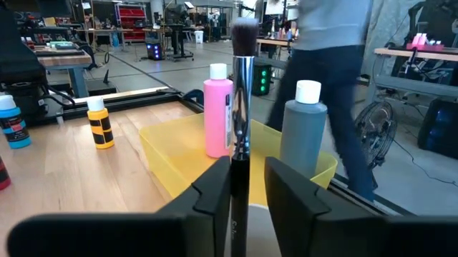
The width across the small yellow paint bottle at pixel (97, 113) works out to 0.033m.
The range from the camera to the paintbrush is 0.083m.
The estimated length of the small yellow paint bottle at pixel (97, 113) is 0.101m.
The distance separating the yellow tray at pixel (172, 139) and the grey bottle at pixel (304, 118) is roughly 0.268m.
